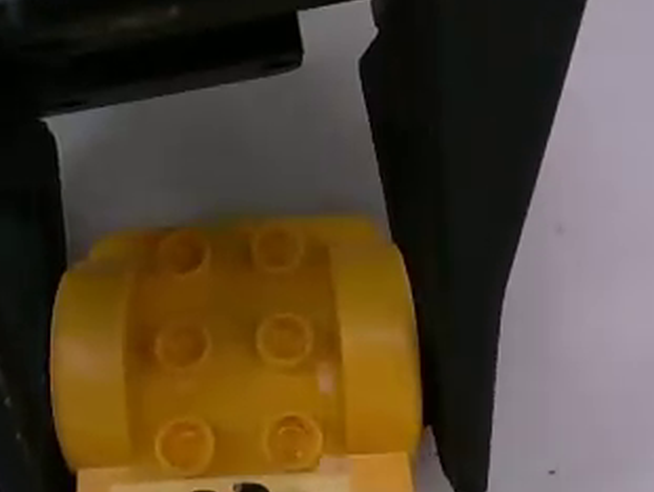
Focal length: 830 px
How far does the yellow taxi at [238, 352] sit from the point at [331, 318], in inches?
0.5 inches
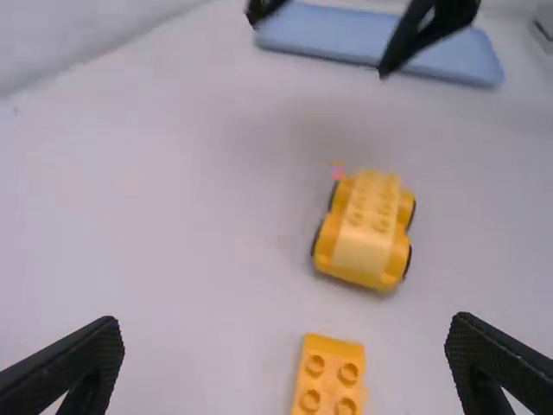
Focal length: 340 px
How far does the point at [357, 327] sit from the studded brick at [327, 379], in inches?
1.9 inches
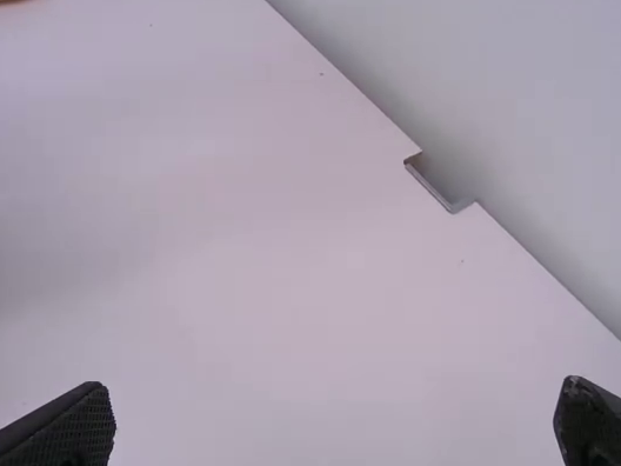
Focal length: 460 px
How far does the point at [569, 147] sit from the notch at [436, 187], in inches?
4.5 inches
